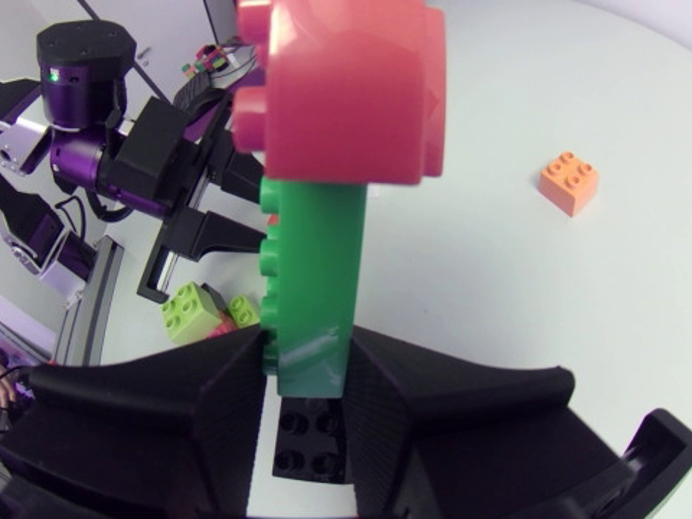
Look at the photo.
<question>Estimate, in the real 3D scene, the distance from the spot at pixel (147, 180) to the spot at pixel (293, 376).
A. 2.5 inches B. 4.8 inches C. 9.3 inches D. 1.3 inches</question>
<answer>B</answer>
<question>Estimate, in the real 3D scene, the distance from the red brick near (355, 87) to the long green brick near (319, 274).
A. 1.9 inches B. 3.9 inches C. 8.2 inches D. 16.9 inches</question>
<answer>A</answer>
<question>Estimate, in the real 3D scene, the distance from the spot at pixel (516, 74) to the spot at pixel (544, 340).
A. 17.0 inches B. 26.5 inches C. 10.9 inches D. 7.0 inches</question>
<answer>C</answer>
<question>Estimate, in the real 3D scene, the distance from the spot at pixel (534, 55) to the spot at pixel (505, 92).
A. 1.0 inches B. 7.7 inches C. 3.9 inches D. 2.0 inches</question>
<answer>C</answer>
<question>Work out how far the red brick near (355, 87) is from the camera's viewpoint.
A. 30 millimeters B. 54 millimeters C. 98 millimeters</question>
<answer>B</answer>
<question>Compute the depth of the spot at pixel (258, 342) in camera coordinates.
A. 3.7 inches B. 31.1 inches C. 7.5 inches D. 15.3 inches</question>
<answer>A</answer>
